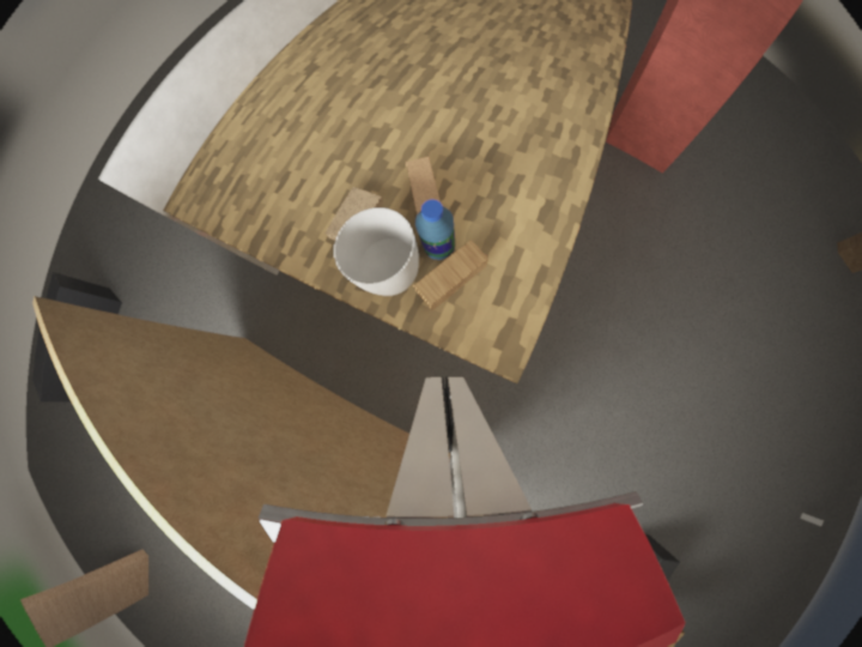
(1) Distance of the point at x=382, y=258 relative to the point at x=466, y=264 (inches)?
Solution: 6.1 inches
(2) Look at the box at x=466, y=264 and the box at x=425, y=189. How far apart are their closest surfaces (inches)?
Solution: 3.0 inches
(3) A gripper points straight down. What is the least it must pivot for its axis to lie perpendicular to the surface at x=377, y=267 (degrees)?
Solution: 0 deg
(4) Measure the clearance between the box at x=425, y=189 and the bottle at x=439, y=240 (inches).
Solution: 0.6 inches
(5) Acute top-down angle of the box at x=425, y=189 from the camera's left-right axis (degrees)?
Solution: 79 deg
